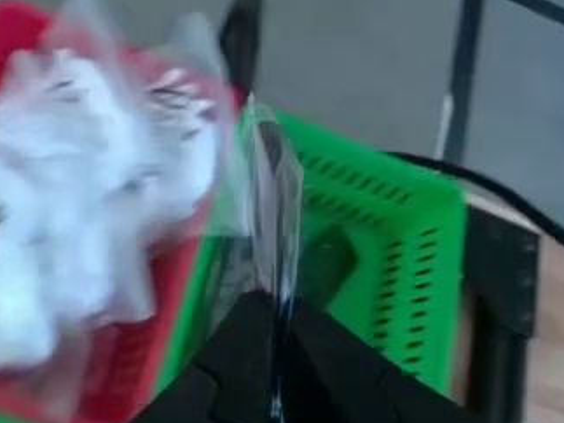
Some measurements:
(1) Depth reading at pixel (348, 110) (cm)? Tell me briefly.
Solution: 147.8 cm from the camera.
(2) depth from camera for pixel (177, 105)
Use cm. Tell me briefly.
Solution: Depth: 21.7 cm.
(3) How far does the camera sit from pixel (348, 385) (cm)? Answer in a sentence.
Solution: It's 7.0 cm away.
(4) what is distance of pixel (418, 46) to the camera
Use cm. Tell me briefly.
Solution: Estimated at 165.2 cm.
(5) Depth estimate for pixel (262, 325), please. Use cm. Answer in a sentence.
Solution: The camera is 8.9 cm from pixel (262, 325).
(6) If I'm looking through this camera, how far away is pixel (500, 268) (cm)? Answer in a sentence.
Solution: The depth is 31.4 cm.
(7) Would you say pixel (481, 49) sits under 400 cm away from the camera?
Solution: Yep.
